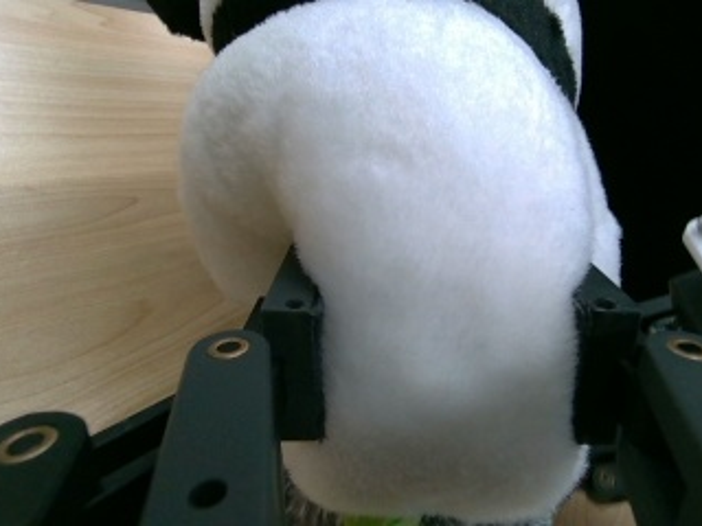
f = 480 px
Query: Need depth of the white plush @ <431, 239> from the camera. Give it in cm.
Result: 7.8 cm
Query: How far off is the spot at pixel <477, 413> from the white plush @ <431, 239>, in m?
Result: 0.030 m
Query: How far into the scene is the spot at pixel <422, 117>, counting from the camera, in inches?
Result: 3.1 in
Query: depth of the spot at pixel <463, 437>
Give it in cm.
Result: 8.0 cm
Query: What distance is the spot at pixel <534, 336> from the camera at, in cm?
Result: 7.8 cm
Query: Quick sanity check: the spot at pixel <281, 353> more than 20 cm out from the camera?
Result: no
